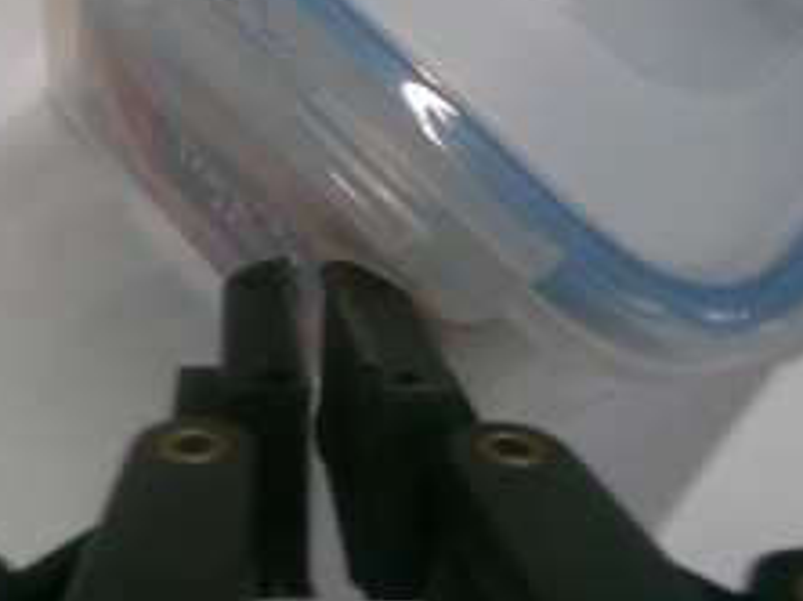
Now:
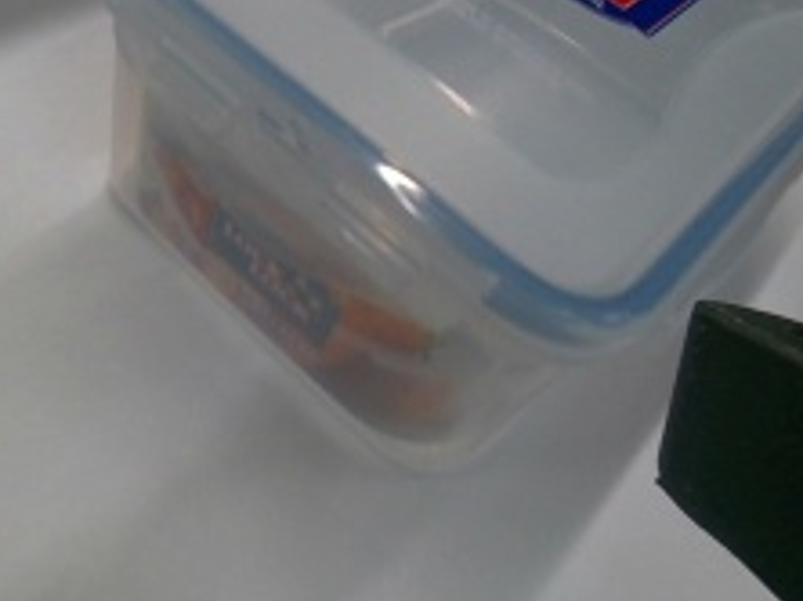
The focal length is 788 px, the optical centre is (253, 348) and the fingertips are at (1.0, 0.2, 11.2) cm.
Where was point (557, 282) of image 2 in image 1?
[651, 258]
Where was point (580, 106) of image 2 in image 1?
out of view
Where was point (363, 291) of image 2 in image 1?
[354, 251]
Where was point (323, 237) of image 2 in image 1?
[298, 169]
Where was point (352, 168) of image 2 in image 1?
[341, 66]
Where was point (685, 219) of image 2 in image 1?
out of view
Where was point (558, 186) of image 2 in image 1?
[662, 103]
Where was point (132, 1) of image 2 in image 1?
out of view
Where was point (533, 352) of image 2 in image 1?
[596, 359]
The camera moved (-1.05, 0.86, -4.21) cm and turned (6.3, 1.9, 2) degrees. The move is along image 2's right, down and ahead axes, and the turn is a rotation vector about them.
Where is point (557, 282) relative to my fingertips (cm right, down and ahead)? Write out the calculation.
Same point in image 1: (651, 258)
Lens distortion: small
Without the rotation = (651, 258) rotated by (-6.3, -1.9, -2) degrees = (614, 333)
Shift in x = 614 − 557 = 57 px
Pixels from centre = 614 − 253 = 361 px
Depth = (focal length × move right − pixels from centre × move ahead) / shift = (788 × (-1.05) − 361 × (-4.21)) / 57 = (-827.4 − (-1519.81)) / 57 = 692.41 / 57 = 12.1 cm
Right of the camera = (x − centre x) × depth / focal length = (557 − 253) × 12.1 / 788 = 4.7 cm
Down from the camera = (y − centre y) × depth / focal length = (282 − 348) × 12.1 / 788 = -1.0 cm
From the fingertips = (right, down, depth) − fingertips = (4.7, -1.0, 12.1) − (1.0, 0.2, 11.2) = (3.7, -1.2, 0.9) cm
Would closing now pinch that exact spot? maybe
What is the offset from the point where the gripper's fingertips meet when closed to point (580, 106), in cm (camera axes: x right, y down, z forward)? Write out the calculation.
Same point in image 1: out of view, so can't triangulate
Estimated depth ≈ 14.6 cm
Right of the camera = (x − centre x) × depth / focal length = (580 − 253) × 14.6 / 788 = 6.1 cm
Down from the camera = (y − centre y) × depth / focal length = (106 − 348) × 14.6 / 788 = -4.5 cm
From the fingertips = (right, down, depth) − fingertips = (6.1, -4.5, 14.6) − (1.0, 0.2, 11.2) = (5.1, -4.7, 3.4) cm
Would closing now pinch that exact spot? no
